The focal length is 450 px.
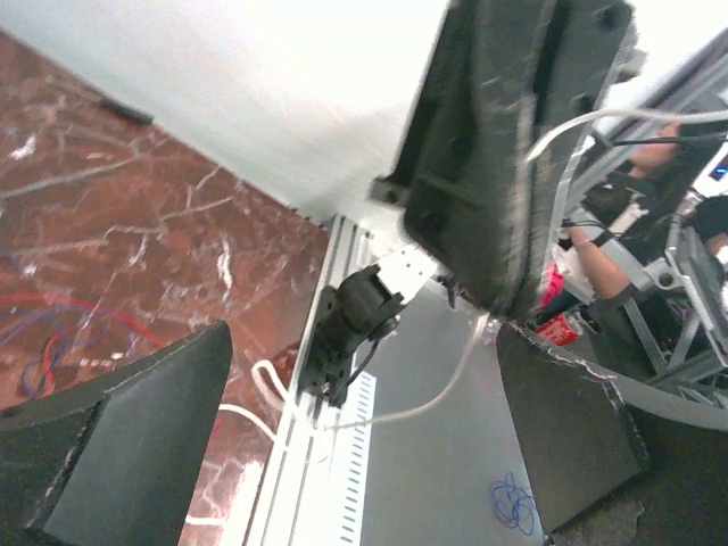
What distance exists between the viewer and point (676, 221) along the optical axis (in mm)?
768

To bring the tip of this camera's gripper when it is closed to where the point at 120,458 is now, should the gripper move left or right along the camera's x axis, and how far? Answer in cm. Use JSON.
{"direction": "left", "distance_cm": 4.0}

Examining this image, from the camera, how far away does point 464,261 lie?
0.13 metres

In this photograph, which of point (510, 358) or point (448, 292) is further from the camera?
point (448, 292)

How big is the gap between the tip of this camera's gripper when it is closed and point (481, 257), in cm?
5.3

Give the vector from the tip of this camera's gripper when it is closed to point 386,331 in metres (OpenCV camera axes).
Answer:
(0.033, 0.055, 0.418)

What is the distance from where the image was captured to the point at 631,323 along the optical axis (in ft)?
12.12

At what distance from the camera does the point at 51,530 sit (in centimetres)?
6.9

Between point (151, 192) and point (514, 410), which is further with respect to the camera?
point (151, 192)

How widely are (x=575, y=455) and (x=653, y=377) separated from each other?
387.4 cm

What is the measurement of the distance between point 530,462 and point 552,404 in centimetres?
2.5

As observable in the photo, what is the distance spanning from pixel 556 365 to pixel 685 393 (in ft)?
12.23

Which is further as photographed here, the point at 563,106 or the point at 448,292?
the point at 448,292

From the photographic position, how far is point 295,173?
0.83m

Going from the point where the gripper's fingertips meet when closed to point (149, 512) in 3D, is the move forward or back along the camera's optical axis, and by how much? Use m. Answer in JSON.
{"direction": "back", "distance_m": 0.056}

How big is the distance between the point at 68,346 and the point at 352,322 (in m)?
0.31

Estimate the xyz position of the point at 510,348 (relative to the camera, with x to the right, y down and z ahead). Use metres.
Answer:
(0.045, 0.023, 0.137)

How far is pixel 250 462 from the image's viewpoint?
1.580 ft

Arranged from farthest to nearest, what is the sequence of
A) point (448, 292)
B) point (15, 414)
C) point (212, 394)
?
point (448, 292) > point (212, 394) > point (15, 414)

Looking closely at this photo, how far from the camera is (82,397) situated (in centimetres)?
8.4

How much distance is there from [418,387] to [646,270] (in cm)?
46.2

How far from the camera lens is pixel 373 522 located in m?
0.52

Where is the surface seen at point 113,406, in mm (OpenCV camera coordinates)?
(-46, 24, 81)

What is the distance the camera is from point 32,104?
601mm

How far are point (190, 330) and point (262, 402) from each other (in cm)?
12.2

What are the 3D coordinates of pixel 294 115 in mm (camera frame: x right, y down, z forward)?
(-122, -271, 757)

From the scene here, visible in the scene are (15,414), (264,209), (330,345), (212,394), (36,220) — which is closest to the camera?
(15,414)
